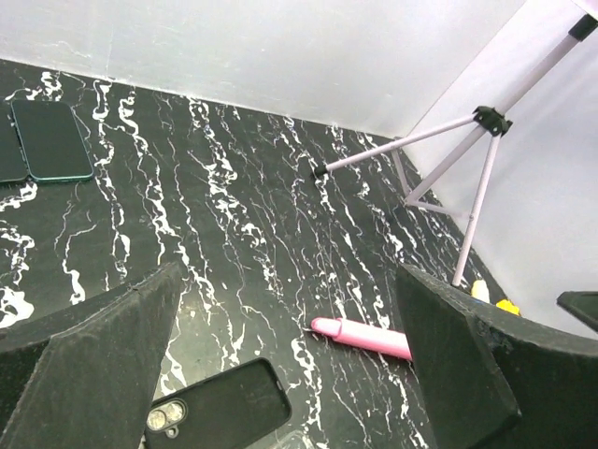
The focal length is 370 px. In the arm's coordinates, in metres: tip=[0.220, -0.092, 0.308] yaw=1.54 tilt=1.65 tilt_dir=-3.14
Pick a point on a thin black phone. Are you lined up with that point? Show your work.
Thin black phone: pixel (15, 173)
Spot straight below the gripper: (143, 446)
Error right in the image ≈ -0.226 m
Error up in the image ≈ 0.260 m
Image right, in the arm's axes = (cos(yaw), sin(yaw)) = (cos(1.54), sin(1.54)) = (0.031, 1.000)
Image up, in the arm's axes = (-sin(yaw), cos(yaw)) = (-1.000, 0.031)
Move = error right * image right + error up * image up = -0.226 * (0.031, 1.000) + 0.260 * (-1.000, 0.031) = (-0.267, -0.218) m
Target = tip + move = (0.220, -0.092) + (-0.267, -0.218) = (-0.047, -0.310) m
Distance to move = sqrt((-0.267)^2 + (-0.218)^2) = 0.345 m
Lined up (within 0.02 m)? 0.345 >= 0.02, so no
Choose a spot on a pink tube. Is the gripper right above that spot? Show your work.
Pink tube: pixel (368, 337)
Spot straight below the gripper: (143, 446)
Error right in the image ≈ 0.253 m
Error up in the image ≈ 0.154 m
Image right, in the arm's axes = (cos(yaw), sin(yaw)) = (cos(1.54), sin(1.54)) = (0.031, 1.000)
Image up, in the arm's axes = (-sin(yaw), cos(yaw)) = (-1.000, 0.031)
Move = error right * image right + error up * image up = 0.253 * (0.031, 1.000) + 0.154 * (-1.000, 0.031) = (-0.146, 0.258) m
Target = tip + move = (0.220, -0.092) + (-0.146, 0.258) = (0.074, 0.166) m
Distance to move = sqrt((-0.146)^2 + 0.258^2) = 0.296 m
Lined up (within 0.02 m)? 0.296 >= 0.02, so no
